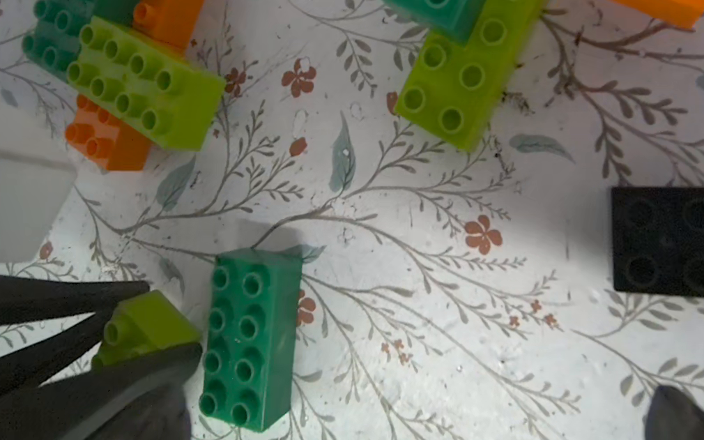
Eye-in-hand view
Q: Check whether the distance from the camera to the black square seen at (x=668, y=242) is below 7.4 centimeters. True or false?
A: false
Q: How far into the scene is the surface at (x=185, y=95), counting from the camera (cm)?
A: 19.6 centimeters
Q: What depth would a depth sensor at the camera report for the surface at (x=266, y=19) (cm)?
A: 22.1 centimeters
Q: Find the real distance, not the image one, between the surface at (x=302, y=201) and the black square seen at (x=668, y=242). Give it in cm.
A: 14.7 centimeters
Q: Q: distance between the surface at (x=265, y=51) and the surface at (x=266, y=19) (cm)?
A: 1.4 centimeters
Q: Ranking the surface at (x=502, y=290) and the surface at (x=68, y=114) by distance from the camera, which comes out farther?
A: the surface at (x=68, y=114)
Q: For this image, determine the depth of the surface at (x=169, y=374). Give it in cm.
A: 20.2 centimeters
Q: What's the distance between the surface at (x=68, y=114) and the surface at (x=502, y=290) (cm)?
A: 25.3 centimeters
